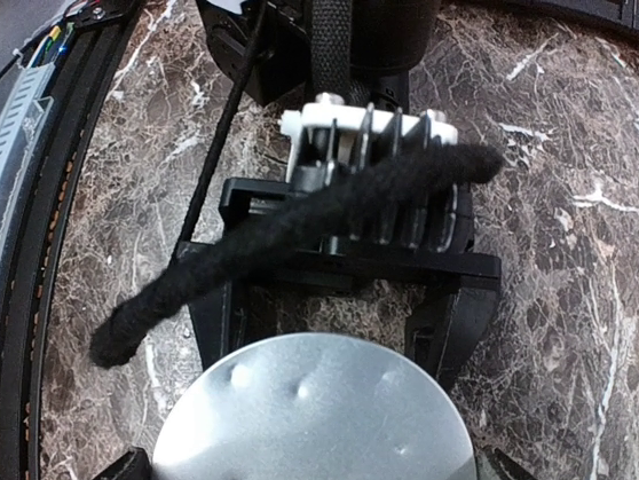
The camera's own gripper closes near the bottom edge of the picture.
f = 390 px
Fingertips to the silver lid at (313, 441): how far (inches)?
About 0.5 in.

